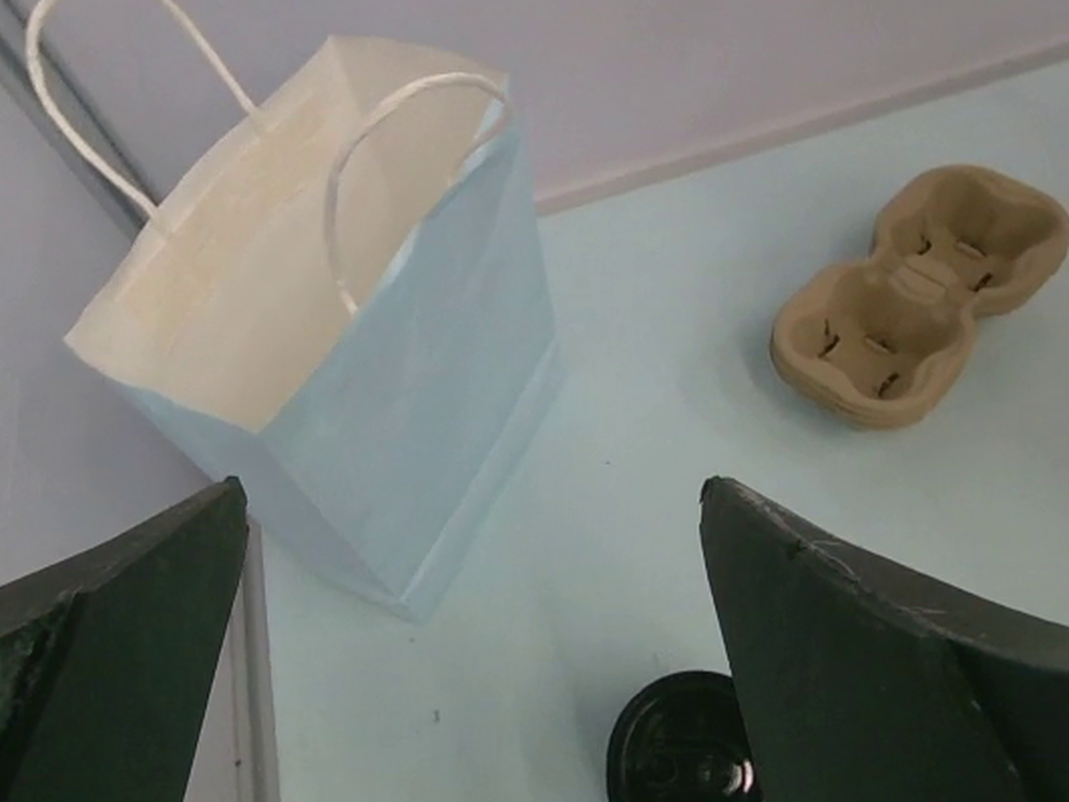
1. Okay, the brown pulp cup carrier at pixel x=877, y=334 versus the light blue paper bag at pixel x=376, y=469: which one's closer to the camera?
The light blue paper bag
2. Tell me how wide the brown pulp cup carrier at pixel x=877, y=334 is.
9.3 cm
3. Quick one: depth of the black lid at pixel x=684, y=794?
36.8 cm
